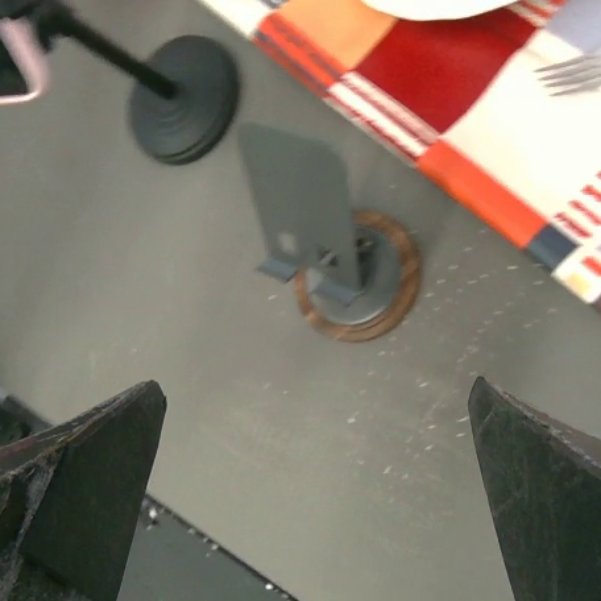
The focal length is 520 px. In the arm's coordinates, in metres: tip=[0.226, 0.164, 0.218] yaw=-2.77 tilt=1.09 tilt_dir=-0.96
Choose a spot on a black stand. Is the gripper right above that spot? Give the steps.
Black stand: at (185, 98)
Going straight down, the gripper lands at: (450, 401)
Gap right in the picture ~ -0.206 m
Gap up in the picture ~ 0.249 m
Picture right, in the arm's axes = (cos(yaw), sin(yaw)) = (cos(-2.77), sin(-2.77)) = (-0.932, -0.363)
Picture up, in the arm's axes = (-sin(yaw), cos(yaw)) = (0.363, -0.932)
Move = gap right * picture right + gap up * picture up = -0.206 * (-0.932, -0.363) + 0.249 * (0.363, -0.932) = (0.282, -0.157) m
New position = tip + move = (0.226, 0.164) + (0.282, -0.157) = (0.508, 0.007) m
Distance to move = sqrt(0.282**2 + (-0.157)**2) = 0.323 m
Lined up (within 0.02 m)? 0.323 >= 0.02, so no
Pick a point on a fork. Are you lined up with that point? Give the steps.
Fork: at (588, 71)
Going straight down, the gripper lands at: (450, 401)
Gap right in the picture ~ 0.095 m
Gap up in the picture ~ 0.202 m
Picture right, in the arm's axes = (cos(yaw), sin(yaw)) = (cos(-2.77), sin(-2.77)) = (-0.932, -0.363)
Picture up, in the arm's axes = (-sin(yaw), cos(yaw)) = (0.363, -0.932)
Move = gap right * picture right + gap up * picture up = 0.095 * (-0.932, -0.363) + 0.202 * (0.363, -0.932) = (-0.015, -0.223) m
New position = tip + move = (0.226, 0.164) + (-0.015, -0.223) = (0.211, -0.059) m
Distance to move = sqrt((-0.015)**2 + (-0.223)**2) = 0.224 m
Lined up (within 0.02 m)? 0.224 >= 0.02, so no
